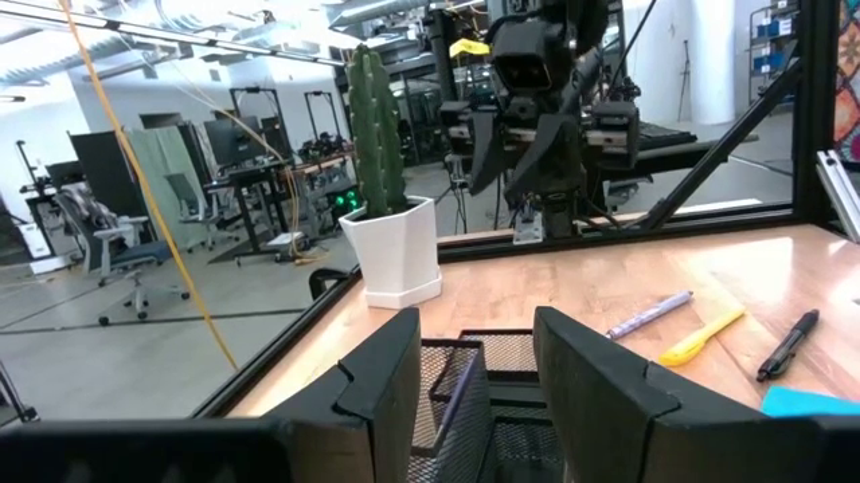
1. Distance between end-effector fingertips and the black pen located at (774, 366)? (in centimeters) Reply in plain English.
Distance from the fingertips to the black pen located at (774, 366): 37.6 cm.
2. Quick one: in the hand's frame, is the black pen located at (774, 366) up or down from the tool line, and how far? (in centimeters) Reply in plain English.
The gripper should go 16.0 cm down.
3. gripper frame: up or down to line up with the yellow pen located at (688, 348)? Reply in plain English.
Shift down.
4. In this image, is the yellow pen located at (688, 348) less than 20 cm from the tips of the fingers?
no
